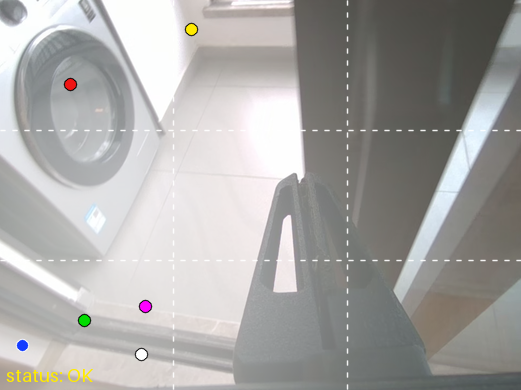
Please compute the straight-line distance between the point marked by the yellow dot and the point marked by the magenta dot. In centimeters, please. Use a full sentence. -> distance from the point marked by the yellow dot to the point marked by the magenta dot is roughly 133.5 centimetres
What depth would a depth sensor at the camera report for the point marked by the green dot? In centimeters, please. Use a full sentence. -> The picture puts the point marked by the green dot at a depth of 117.4 centimetres.
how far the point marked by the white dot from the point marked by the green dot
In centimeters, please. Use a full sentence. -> The distance separating the point marked by the white dot and the point marked by the green dot is roughly 25.7 centimetres.
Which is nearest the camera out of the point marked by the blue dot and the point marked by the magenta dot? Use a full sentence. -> Depth-wise, of the point marked by the blue dot and the point marked by the magenta dot, the nearer is the point marked by the blue dot.
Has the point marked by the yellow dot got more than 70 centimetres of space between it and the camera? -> Yes
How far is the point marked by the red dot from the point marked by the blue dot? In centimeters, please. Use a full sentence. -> In the real scene, the point marked by the red dot and the point marked by the blue dot are separated by 76.9 centimetres, point to point.
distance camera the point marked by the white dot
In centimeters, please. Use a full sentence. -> The point marked by the white dot sits 107.0 centimetres from the camera.
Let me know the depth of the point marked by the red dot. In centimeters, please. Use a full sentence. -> The point marked by the red dot appears at a camera distance of 106.2 centimetres.
